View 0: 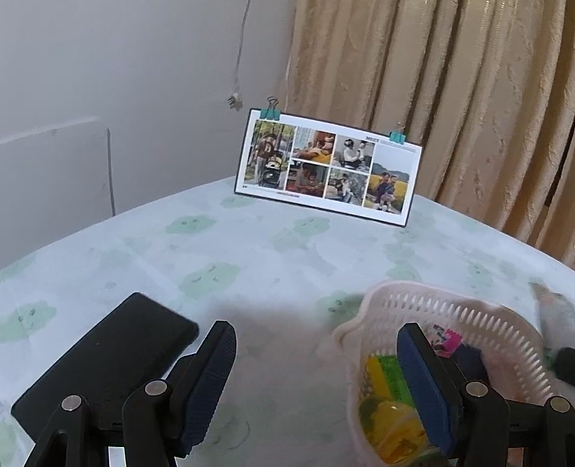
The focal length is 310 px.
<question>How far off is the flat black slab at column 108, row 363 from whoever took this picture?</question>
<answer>0.186 m</answer>
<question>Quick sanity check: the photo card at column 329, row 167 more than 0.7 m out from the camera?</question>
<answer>no</answer>
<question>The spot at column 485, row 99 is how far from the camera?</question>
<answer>0.706 m</answer>
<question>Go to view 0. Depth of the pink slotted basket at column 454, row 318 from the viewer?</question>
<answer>0.218 m</answer>
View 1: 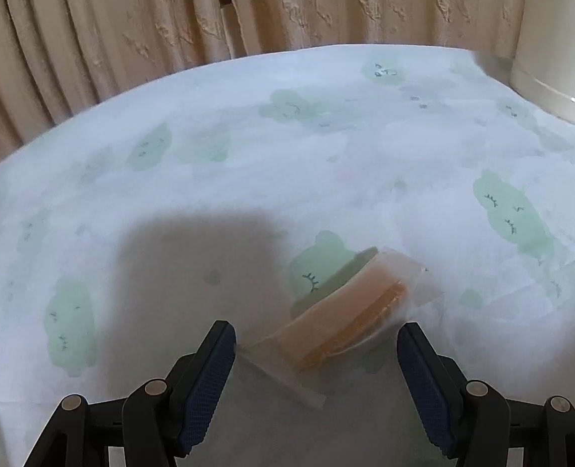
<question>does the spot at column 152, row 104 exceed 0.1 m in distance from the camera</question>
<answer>yes</answer>
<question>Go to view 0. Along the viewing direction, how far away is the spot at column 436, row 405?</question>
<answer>0.068 m</answer>
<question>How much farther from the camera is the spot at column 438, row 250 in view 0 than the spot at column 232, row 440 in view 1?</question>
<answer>0.344 m</answer>
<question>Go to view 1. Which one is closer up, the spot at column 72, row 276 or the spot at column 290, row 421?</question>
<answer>the spot at column 290, row 421</answer>
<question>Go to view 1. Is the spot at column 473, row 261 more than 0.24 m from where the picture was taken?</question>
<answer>no</answer>
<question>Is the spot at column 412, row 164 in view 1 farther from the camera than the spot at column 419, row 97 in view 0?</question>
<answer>no</answer>
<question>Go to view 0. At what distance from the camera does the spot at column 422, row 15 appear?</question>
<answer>0.727 m</answer>
